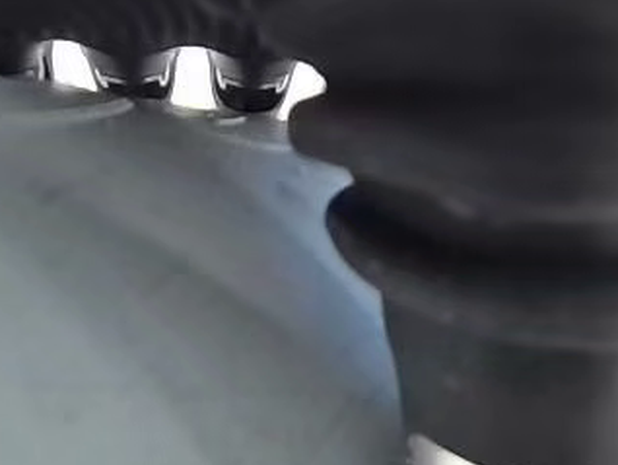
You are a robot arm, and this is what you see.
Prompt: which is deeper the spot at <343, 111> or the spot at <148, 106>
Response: The spot at <148, 106>.

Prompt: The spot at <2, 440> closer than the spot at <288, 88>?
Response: Yes.

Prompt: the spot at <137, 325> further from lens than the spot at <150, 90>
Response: No.

